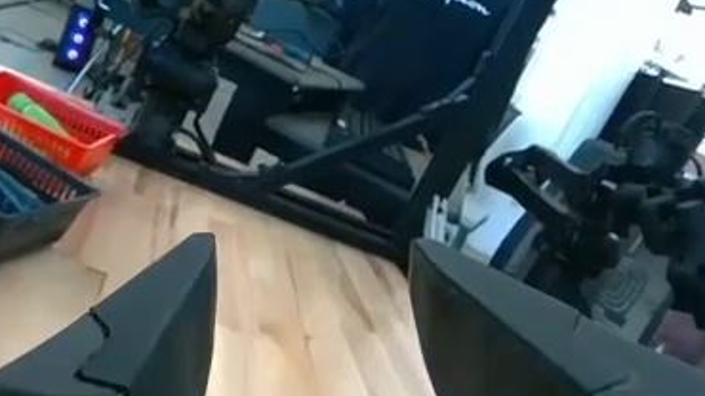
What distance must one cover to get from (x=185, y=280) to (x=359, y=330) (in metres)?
0.614

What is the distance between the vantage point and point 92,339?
0.066 metres

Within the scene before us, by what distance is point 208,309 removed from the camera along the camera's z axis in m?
0.095

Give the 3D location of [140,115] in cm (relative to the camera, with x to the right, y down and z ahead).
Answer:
(-29.2, -11.3, 80.9)

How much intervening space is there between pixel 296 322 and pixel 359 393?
9.9 centimetres

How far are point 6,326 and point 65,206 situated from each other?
0.126 m

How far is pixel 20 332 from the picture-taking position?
422mm

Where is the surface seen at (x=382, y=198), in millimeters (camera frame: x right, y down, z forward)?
(46, 0, 1083)

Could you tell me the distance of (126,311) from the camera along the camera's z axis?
74 mm

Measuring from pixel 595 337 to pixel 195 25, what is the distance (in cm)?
69.3

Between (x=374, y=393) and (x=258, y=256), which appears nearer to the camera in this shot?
(x=374, y=393)

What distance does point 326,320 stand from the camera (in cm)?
67.1

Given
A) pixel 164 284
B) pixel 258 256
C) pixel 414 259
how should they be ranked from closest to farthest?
pixel 164 284, pixel 414 259, pixel 258 256

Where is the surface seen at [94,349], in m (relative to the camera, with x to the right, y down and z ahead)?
(-0.028, 0.016, 0.064)

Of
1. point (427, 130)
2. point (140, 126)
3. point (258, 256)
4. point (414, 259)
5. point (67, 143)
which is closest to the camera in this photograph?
point (414, 259)

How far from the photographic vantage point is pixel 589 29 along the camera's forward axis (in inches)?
139.51

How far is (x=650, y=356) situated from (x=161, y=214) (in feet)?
2.294

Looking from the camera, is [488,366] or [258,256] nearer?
[488,366]

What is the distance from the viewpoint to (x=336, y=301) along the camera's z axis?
720 mm

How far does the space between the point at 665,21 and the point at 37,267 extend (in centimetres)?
355.2

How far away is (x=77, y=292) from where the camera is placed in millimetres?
501

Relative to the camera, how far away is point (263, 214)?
2.834 ft

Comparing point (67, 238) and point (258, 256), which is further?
point (258, 256)
